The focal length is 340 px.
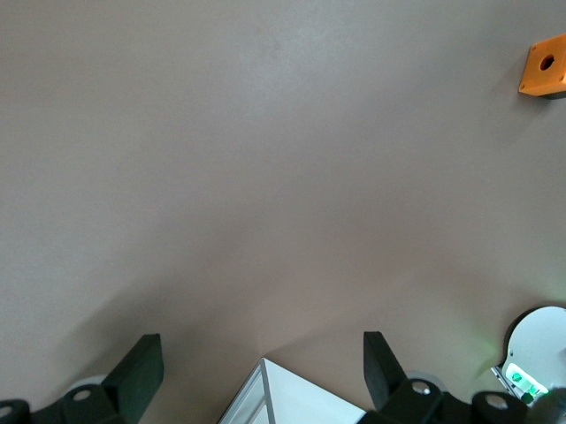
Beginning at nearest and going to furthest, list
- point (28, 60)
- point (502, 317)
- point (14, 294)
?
point (28, 60) → point (14, 294) → point (502, 317)

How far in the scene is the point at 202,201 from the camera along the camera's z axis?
49.5 centimetres

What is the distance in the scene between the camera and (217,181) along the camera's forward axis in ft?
1.616

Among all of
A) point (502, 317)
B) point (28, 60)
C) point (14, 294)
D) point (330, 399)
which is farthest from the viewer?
point (502, 317)

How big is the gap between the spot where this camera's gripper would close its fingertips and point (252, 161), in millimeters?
359

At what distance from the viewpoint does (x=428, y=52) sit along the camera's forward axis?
0.503m

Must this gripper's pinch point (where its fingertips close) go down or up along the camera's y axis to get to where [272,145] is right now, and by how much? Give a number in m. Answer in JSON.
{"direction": "up", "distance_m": 0.158}

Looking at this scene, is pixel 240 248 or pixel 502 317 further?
pixel 502 317

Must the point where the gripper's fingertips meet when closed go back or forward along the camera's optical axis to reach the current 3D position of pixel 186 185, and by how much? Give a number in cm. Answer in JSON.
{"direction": "forward", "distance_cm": 32.3}

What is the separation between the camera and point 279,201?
512 millimetres

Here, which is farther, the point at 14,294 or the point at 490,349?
the point at 490,349

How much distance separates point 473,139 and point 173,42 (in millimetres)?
468

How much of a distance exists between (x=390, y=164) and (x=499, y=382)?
477 millimetres

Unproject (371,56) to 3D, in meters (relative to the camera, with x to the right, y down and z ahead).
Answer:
(0.125, -0.226, 0.492)

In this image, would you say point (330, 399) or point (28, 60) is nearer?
point (28, 60)

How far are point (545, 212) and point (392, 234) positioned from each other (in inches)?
11.11

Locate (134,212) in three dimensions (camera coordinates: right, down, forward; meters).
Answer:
(-0.213, -0.001, 0.483)

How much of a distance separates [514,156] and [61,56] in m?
0.682

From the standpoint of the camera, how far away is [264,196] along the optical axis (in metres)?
0.507

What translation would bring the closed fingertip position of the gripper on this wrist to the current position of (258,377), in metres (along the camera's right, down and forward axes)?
(-0.030, 0.194, 0.361)

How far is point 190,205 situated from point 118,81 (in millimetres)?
188

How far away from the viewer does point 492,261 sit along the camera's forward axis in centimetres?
58.8

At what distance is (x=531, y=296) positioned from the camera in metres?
0.614

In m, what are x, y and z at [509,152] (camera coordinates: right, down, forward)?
(0.367, -0.100, 0.553)

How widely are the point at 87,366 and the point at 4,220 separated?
242mm

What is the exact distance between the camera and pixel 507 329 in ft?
2.034

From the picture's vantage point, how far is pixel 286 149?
499 millimetres
